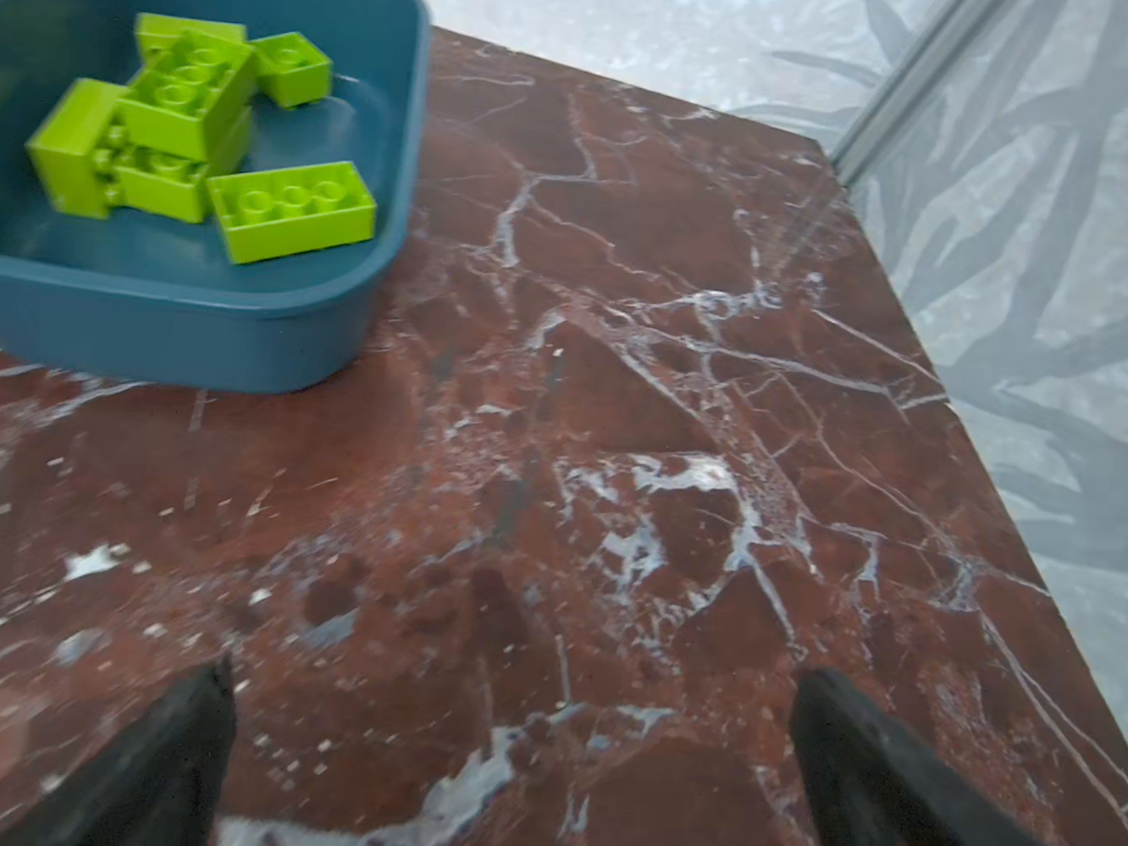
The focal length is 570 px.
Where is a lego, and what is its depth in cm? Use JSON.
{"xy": [286, 211], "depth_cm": 25.6}
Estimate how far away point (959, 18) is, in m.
0.420
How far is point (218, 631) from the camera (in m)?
0.178
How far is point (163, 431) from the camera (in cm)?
20.8
